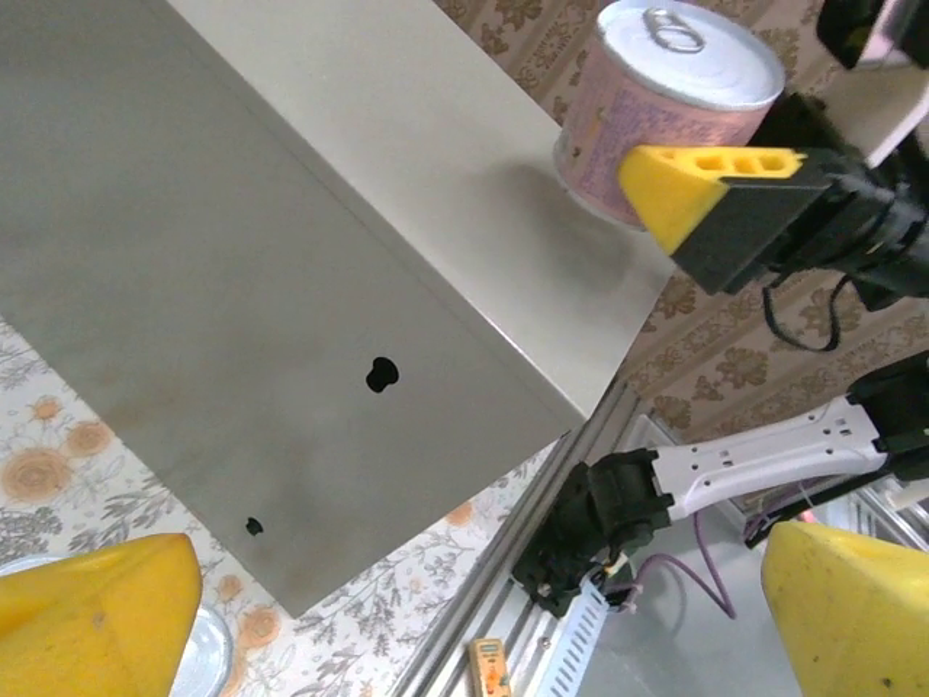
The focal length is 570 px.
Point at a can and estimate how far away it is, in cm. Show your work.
Pixel: (675, 76)
Endpoints: (579, 89), (743, 143)
Apparent size = sqrt((743 - 579)**2 + (143 - 89)**2) = 173 px
Physical size ~ 6.6 cm
Depth = focal length * physical size / apparent size = 570 * 6.6 / 173 = 21.7 cm
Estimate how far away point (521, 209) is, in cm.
28.9
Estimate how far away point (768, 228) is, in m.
0.211
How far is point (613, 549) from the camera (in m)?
0.634
